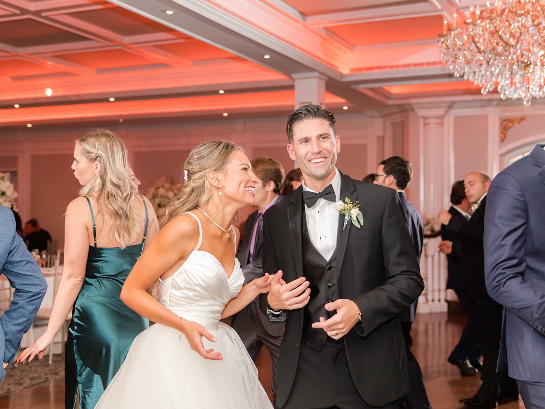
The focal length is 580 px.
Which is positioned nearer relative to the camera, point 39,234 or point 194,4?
point 194,4

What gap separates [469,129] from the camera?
10.4 meters

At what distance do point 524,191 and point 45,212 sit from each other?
13188mm

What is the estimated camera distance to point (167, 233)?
7.28 feet

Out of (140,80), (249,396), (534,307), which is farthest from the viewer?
(140,80)

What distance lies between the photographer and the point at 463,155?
1039 cm

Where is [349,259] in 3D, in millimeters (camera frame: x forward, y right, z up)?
(2192, 289, -207)

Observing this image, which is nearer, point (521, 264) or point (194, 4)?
point (521, 264)

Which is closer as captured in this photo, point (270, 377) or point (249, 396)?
point (249, 396)

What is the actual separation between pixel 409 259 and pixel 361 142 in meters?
9.66

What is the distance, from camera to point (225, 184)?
2.38 m

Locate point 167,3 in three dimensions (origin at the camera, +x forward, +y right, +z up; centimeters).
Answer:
(512, -92, 177)

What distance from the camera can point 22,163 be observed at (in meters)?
13.9

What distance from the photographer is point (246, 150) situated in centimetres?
1218

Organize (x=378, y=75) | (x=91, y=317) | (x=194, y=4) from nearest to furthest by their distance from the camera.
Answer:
(x=91, y=317) < (x=194, y=4) < (x=378, y=75)

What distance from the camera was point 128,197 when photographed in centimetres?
296

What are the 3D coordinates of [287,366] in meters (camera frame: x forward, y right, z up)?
(2.23, 0.06, -0.62)

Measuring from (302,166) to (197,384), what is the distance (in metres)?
0.92

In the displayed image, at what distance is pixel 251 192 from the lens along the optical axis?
2.40 meters

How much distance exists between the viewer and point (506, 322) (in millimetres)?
2250

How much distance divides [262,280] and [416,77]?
6.58m

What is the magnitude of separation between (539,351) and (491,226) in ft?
1.53

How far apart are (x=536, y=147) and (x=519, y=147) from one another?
8697 mm
